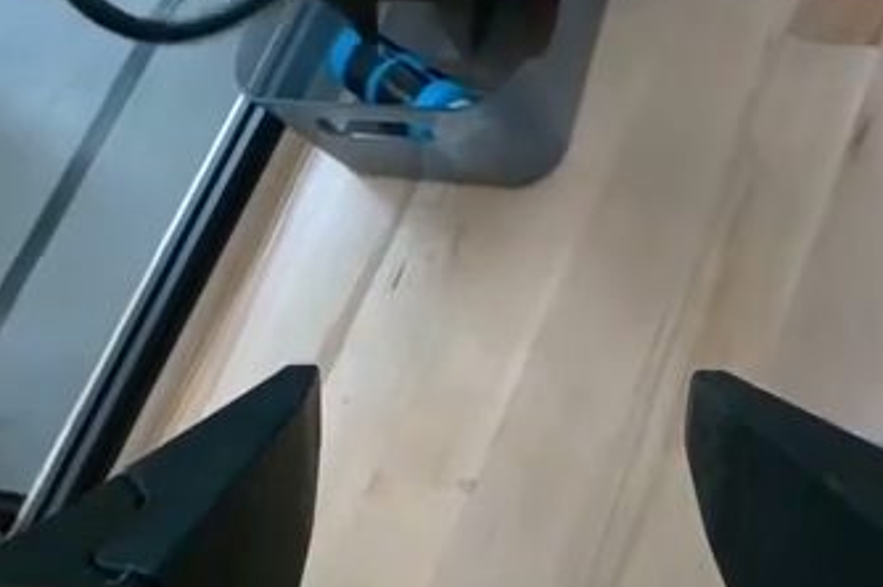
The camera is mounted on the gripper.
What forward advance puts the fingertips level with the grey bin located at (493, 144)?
Approx. 10.4in.
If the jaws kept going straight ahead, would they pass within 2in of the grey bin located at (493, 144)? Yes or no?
yes
